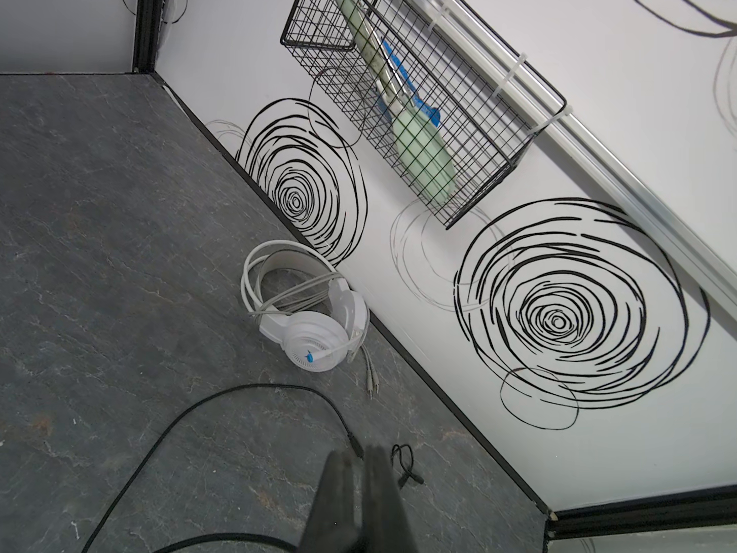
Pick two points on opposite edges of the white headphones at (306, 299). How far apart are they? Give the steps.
Real size ≈ 15.3 cm
Endpoints: (269, 337), (336, 270)
Apparent size = √((336 − 269)² + (337 − 270)²) = 95 px
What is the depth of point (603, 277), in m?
0.46
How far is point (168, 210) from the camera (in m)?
0.55
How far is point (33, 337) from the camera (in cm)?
36.9
